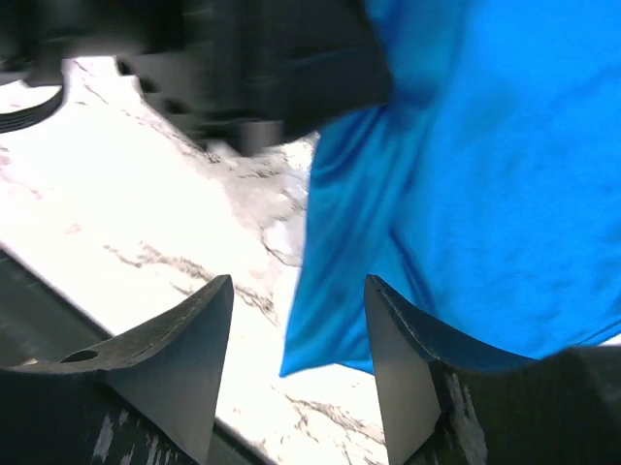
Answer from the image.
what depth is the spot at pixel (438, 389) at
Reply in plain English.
It's 2.4 inches away.
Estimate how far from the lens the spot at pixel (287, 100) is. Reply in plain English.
Around 5.4 inches.
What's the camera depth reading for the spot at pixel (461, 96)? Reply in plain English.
I'd estimate 6.7 inches.
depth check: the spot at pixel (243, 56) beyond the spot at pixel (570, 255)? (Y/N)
N
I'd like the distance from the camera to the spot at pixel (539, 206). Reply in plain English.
I'd say 6.9 inches.
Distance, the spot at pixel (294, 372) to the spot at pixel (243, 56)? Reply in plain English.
I'd say 7.9 inches.
